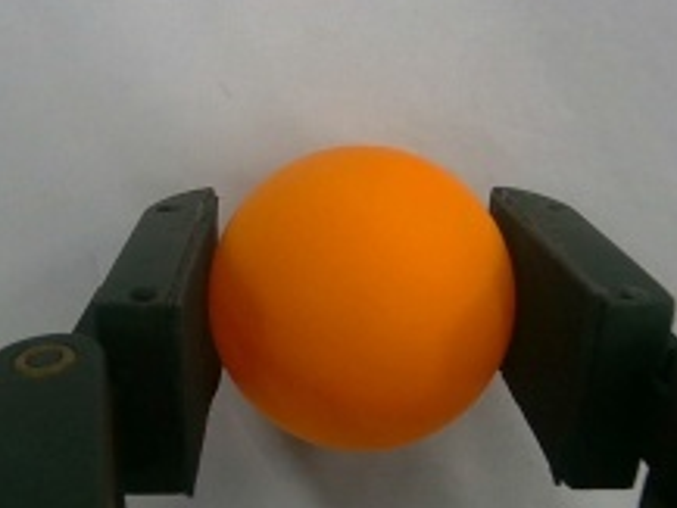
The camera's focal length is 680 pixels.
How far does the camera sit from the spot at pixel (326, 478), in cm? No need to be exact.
approx. 11 cm
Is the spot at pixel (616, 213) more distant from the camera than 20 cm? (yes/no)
no
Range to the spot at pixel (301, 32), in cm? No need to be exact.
approx. 11 cm
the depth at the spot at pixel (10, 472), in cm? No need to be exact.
approx. 6 cm
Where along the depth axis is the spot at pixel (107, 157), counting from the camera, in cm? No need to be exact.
approx. 11 cm
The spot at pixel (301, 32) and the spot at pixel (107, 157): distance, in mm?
approx. 37 mm
